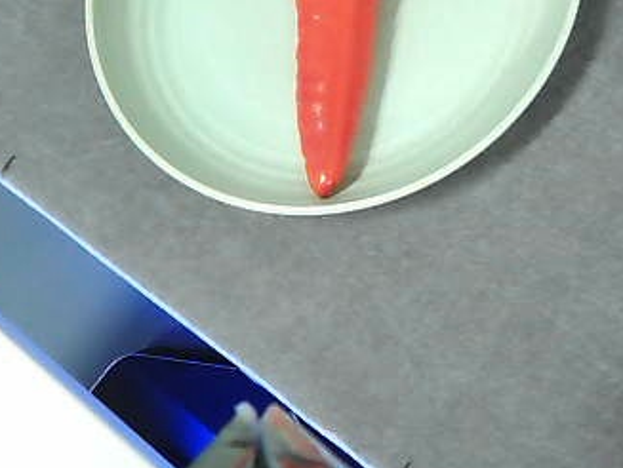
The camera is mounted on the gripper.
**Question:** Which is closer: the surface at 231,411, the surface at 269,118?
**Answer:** The surface at 269,118.

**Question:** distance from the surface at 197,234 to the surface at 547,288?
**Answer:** Approximately 14.1 centimeters.

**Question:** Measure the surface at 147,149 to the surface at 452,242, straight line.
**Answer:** Approximately 12.7 centimeters.

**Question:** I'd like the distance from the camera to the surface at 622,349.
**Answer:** Approximately 31.5 centimeters.

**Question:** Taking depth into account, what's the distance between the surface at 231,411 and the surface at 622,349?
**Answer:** Approximately 69.0 centimeters.

